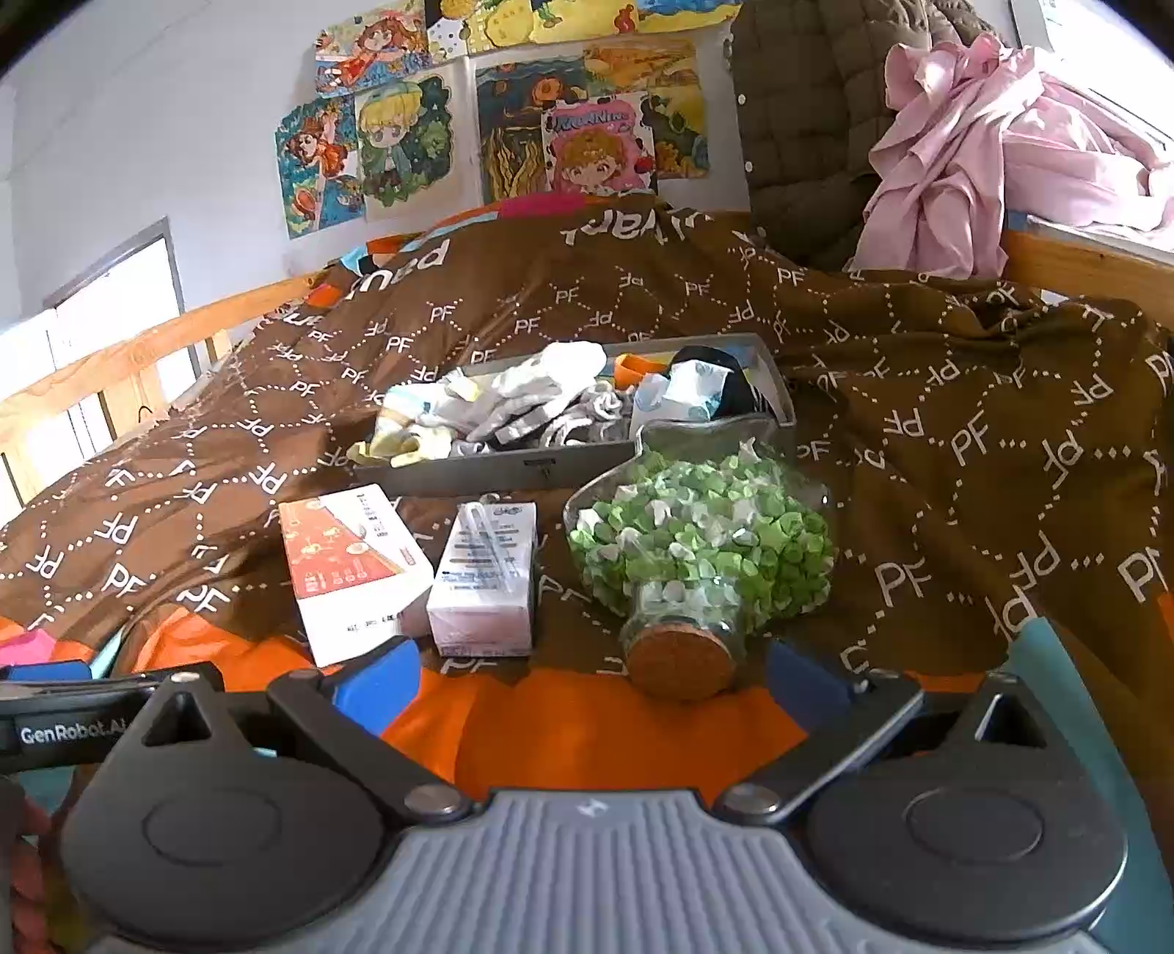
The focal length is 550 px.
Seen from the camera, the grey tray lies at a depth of 40.6 cm.
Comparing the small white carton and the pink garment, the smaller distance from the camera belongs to the small white carton.
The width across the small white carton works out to 5.4 cm.
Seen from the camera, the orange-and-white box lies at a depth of 27.5 cm.
